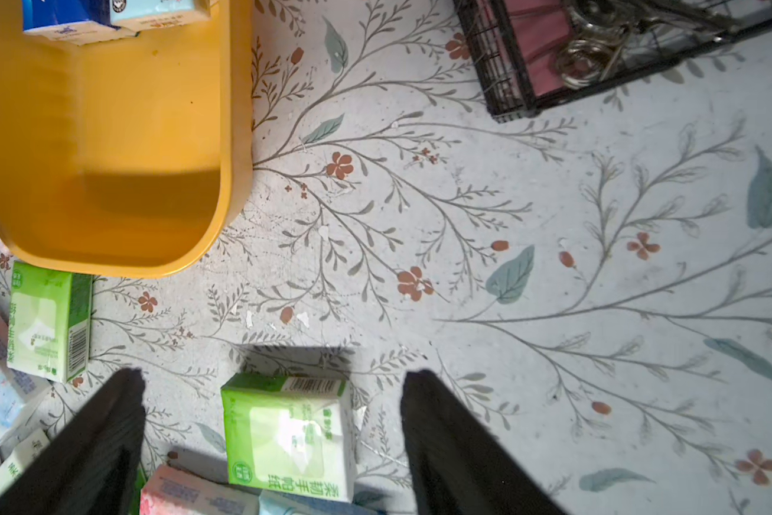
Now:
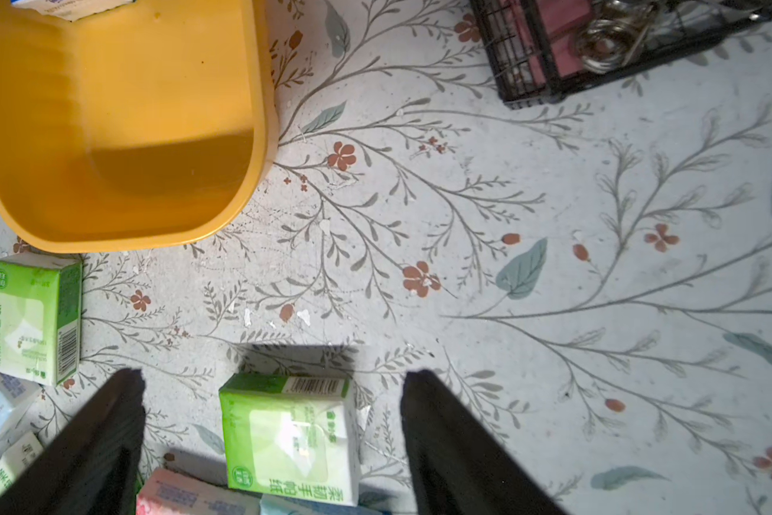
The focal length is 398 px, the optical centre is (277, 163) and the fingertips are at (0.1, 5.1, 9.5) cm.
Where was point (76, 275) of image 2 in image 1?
[87, 277]
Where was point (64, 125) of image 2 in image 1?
[61, 144]
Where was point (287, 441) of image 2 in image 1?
[285, 438]
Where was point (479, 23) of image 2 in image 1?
[468, 41]
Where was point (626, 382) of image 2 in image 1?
[612, 385]
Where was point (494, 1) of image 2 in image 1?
[479, 22]
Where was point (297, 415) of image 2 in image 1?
[295, 412]
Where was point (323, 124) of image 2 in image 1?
[322, 135]
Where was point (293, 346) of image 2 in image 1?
[292, 347]
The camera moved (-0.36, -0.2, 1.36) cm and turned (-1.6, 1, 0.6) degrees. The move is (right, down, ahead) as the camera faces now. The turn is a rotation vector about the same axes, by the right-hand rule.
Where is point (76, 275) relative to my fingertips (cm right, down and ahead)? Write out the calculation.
In image 1: (87, 277)
Lens distortion: small
With the camera's turn undone = (87, 277) rotated by (1.6, -1, -0.6) degrees = (81, 268)
Parallax in y = 268 - 275 = -7 px, too small to triangulate
Estimated depth: about 27.6 cm
Right of the camera: about -13.9 cm
Down from the camera: about 7.3 cm
From the fingertips = (right, down, depth) - fingertips = (-13.9, 7.3, 27.6) - (0.1, 5.1, 9.5) = (-14.0, 2.2, 18.1) cm
If I closed now, would that point be between the fingertips? no
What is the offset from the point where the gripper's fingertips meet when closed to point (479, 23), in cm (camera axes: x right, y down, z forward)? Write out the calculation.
In image 1: (468, 41)
Lens distortion: small
With the camera's turn undone = (468, 41) rotated by (1.6, -1, -0.6) degrees = (460, 28)
Parallax in x = 460 - 479 = -19 px
Pixels from centre = 460 - 277 = 183 px
Depth = (focal length * move right - pixels from centre * move ahead) / parallax = (398 * (-0.36) - 183 * 1.36) / (-19) = (-143.28 - 248.88) / (-19) = -392.16 / (-19) = 20.6 cm
Right of the camera: about 10.5 cm
Down from the camera: about -6.8 cm
From the fingertips = (right, down, depth) - fingertips = (10.5, -6.8, 20.6) - (0.1, 5.1, 9.5) = (10.4, -11.9, 11.1) cm
If I closed now, would that point be between the fingertips? no
